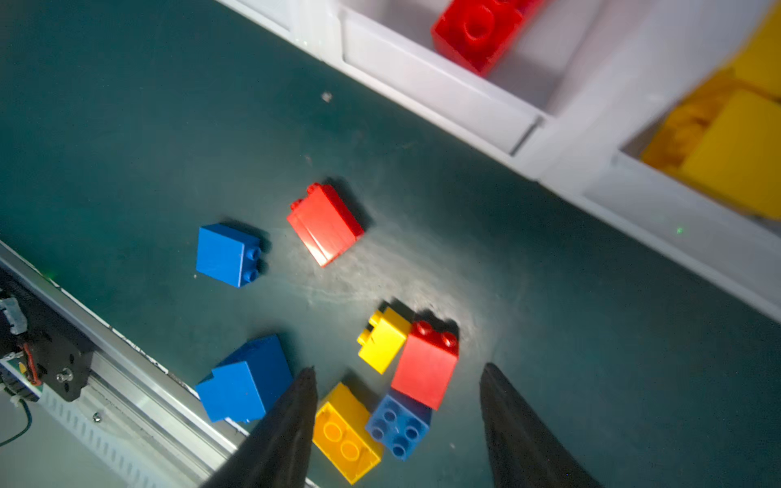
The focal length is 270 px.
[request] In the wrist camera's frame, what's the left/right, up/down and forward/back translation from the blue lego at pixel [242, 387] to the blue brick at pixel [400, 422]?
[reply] Right: 4.2 in, down: 0.6 in, back: 0.4 in
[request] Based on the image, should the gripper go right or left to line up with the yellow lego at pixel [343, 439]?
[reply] Left
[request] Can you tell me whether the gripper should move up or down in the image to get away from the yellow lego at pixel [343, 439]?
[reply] Up
